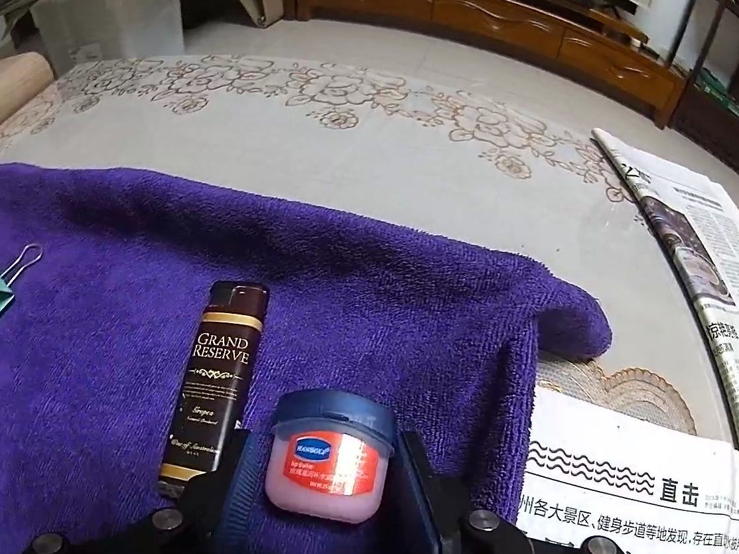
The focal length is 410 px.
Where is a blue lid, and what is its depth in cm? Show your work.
Location: (351, 408)
Edge pixels: (278, 402), (395, 423)
Size in the image = sqrt((395 - 278)**2 + (423 - 402)**2) = 119 px
Physical size ~ 3.5 cm
Depth = focal length * physical size / size in the image = 410 * 3.5 / 119 = 12.1 cm
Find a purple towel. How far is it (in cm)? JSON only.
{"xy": [45, 423], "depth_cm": 12.5}
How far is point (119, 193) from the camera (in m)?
0.150
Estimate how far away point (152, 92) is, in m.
0.265
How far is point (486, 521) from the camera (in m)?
0.073
